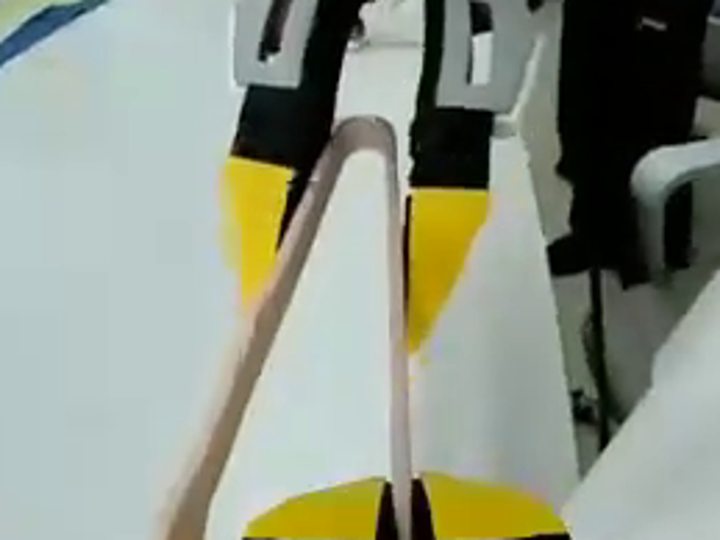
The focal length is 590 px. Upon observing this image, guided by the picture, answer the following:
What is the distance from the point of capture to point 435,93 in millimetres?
153

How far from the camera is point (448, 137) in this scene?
0.15 metres

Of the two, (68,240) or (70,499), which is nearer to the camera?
(70,499)

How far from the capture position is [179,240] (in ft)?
1.56

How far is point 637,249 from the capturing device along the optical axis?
79.2 cm

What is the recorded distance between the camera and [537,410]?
13.51 inches

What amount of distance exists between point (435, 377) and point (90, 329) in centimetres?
25.4

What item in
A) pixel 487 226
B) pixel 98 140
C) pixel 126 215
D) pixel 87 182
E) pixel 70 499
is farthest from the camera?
pixel 98 140

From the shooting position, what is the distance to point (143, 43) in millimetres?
795

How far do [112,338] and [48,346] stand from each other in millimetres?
55

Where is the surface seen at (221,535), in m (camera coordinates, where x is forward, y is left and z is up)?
(0.301, 0.078, -0.150)

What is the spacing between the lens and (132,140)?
0.60 m

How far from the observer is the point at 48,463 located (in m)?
0.33

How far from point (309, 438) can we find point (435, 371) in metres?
0.09

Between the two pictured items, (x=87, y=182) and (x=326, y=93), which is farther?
(x=87, y=182)

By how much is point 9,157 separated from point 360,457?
0.55 m

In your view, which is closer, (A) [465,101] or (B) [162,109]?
(A) [465,101]

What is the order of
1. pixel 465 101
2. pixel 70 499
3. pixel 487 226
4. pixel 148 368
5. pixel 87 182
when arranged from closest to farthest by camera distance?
pixel 465 101
pixel 70 499
pixel 148 368
pixel 487 226
pixel 87 182

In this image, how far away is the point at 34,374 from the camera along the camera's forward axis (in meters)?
0.38

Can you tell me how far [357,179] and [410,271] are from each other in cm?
36.5

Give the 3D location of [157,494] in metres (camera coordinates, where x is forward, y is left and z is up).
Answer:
(0.320, 0.121, -0.135)

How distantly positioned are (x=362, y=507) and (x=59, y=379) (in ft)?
1.17

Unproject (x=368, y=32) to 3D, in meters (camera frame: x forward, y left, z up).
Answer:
(0.740, -0.009, 0.315)
